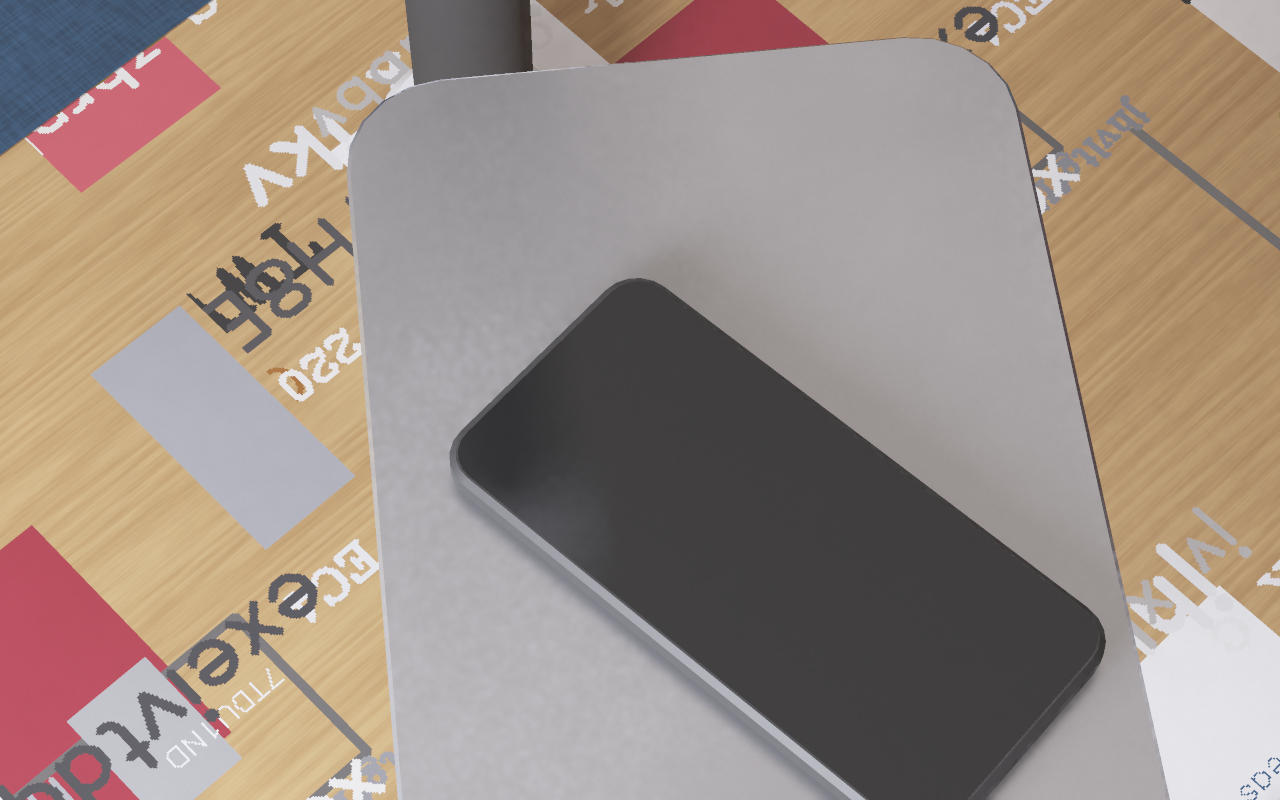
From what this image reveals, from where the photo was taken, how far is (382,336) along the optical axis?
0.663 metres

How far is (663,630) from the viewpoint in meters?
0.619

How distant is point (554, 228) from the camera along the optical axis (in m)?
0.678

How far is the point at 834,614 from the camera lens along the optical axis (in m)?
0.621

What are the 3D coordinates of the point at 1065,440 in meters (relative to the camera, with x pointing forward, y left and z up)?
(0.652, -0.099, -0.009)

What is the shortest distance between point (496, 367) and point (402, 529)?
0.047 metres

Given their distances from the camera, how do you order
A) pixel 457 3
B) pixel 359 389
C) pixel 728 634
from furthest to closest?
1. pixel 359 389
2. pixel 457 3
3. pixel 728 634

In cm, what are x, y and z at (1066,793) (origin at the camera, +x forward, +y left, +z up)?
(61.1, -9.3, -8.6)

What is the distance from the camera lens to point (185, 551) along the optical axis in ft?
2.997

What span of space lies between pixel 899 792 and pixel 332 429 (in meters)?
0.377

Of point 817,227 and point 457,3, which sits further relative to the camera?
point 457,3

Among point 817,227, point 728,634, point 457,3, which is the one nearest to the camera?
point 728,634

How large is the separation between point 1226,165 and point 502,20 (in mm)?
277

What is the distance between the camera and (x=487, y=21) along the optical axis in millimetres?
870

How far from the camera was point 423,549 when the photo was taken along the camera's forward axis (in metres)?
0.637

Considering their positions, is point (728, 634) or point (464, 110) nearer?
point (728, 634)

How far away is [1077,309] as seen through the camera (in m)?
0.960

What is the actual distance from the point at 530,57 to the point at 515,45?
0.021 m

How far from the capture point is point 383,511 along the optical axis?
2.104 ft

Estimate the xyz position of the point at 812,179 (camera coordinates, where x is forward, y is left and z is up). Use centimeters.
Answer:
(68.5, -4.2, 5.4)

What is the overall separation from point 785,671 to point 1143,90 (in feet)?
1.474

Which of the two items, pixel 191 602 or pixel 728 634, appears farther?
pixel 191 602

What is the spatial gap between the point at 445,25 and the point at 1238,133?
0.985ft
